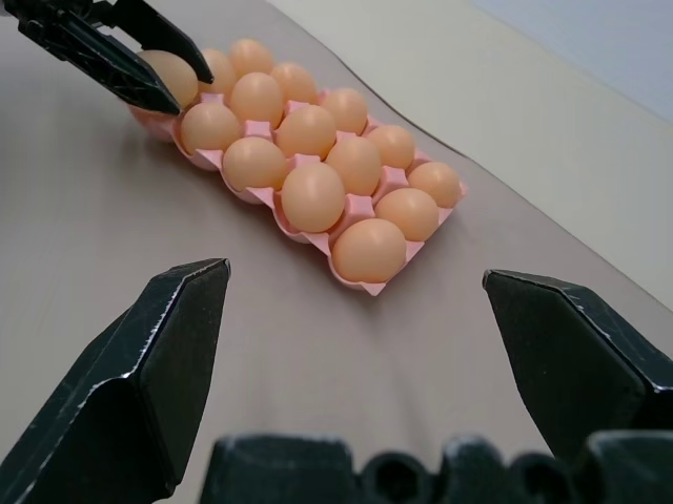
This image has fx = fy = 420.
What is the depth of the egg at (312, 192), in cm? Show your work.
Real size ≈ 4.3 cm
Endpoints: (312, 163), (312, 232)
Size in pixels = 232 - 163 = 69 px
Depth = focal length * real size / size in pixels = 420 * 4.3 / 69 = 26.2 cm
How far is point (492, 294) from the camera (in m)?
0.102
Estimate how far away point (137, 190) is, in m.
0.279
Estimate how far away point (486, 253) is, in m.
0.314
